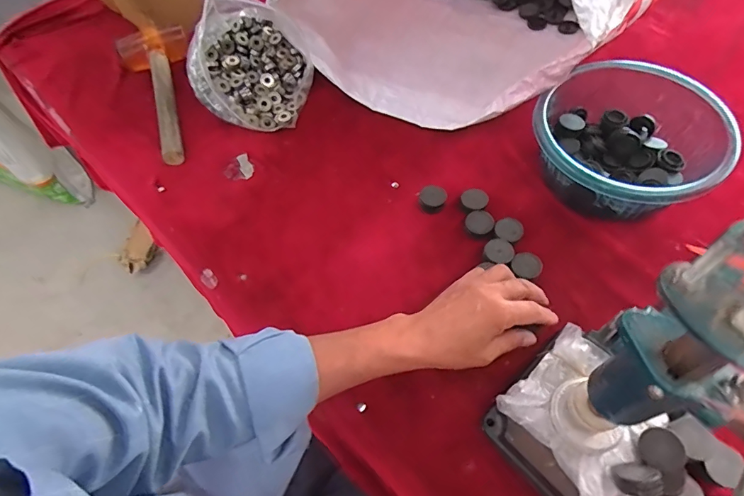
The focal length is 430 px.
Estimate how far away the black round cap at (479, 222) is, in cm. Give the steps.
Edges: (464, 223), (494, 223)
Real size: about 3.7 cm
Size in the image = 494 - 464 = 30 px
Distance = focal length * real size / size in the image = 430 * 3.7 / 30 = 53.0 cm
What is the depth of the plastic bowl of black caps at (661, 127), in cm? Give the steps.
Edges: (534, 139), (742, 139)
Real size: about 25.4 cm
Size in the image = 742 - 534 = 208 px
Distance = focal length * real size / size in the image = 430 * 25.4 / 208 = 52.5 cm
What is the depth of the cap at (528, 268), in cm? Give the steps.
Edges: (510, 266), (543, 266)
Real size: about 3.8 cm
Size in the image = 543 - 510 = 33 px
Distance = focal length * real size / size in the image = 430 * 3.8 / 33 = 49.5 cm
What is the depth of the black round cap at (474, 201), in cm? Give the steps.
Edges: (459, 199), (488, 199)
Real size: about 3.6 cm
Size in the image = 488 - 459 = 29 px
Distance = focal length * real size / size in the image = 430 * 3.6 / 29 = 53.4 cm
